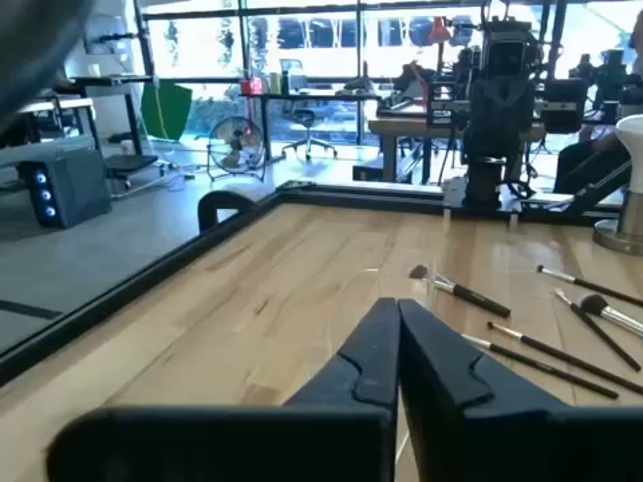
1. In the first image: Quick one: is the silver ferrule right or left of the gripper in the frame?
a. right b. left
a
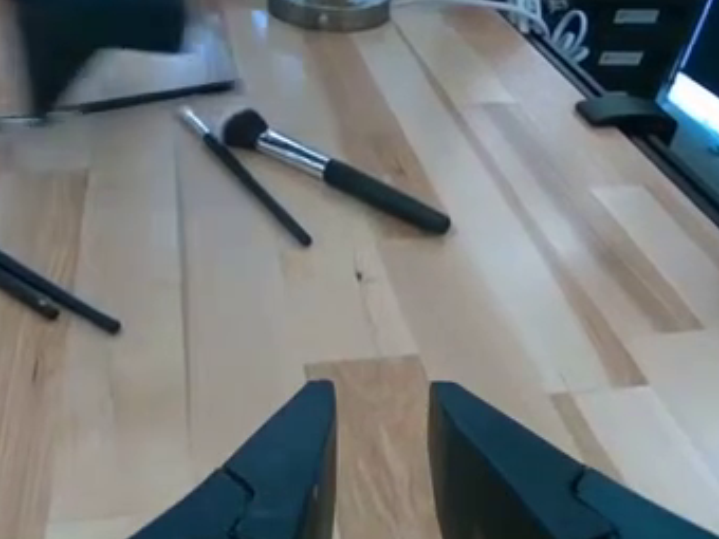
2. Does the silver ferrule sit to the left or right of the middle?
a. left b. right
a
